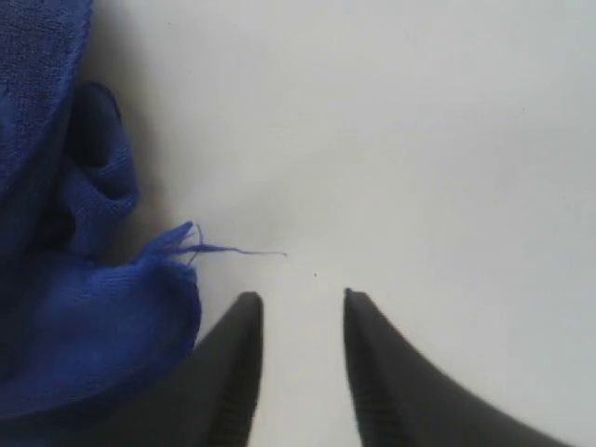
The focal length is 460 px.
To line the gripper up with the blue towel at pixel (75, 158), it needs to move 79 mm left.
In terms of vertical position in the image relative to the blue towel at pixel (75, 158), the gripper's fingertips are further down.
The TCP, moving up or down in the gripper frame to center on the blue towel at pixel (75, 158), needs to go 29 mm up.
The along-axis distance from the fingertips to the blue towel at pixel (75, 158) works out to 57 mm.
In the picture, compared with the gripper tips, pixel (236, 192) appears higher.
